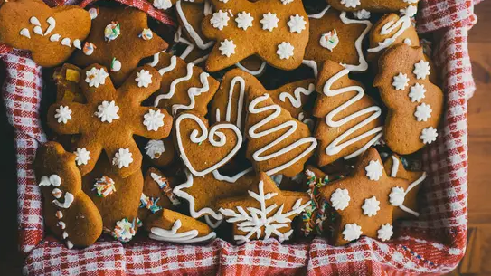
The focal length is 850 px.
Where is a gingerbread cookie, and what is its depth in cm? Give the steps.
Pixel: (111, 118)
Endpoints: (56, 132), (159, 86)
Apparent span = sqrt((159 - 56)^2 + (132 - 86)^2) = 113 px
True span: about 7.3 cm
Depth = focal length * true span / apparent span = 850 * 7.3 / 113 = 54.9 cm
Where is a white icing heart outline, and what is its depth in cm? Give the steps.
Pixel: (211, 139)
Endpoints: (176, 135), (240, 147)
Apparent span = sqrt((240 - 176)^2 + (147 - 135)^2) = 65 px
True span: about 4.3 cm
Depth = focal length * true span / apparent span = 850 * 4.3 / 65 = 56.2 cm
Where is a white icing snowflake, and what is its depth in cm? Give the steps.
Pixel: (262, 217)
Endpoints: (228, 222), (309, 203)
Apparent span = sqrt((309 - 228)^2 + (222 - 203)^2) = 83 px
True span: about 5.5 cm
Depth = focal length * true span / apparent span = 850 * 5.5 / 83 = 56.3 cm
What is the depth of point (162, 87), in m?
0.569
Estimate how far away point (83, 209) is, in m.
0.548
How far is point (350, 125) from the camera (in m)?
0.567
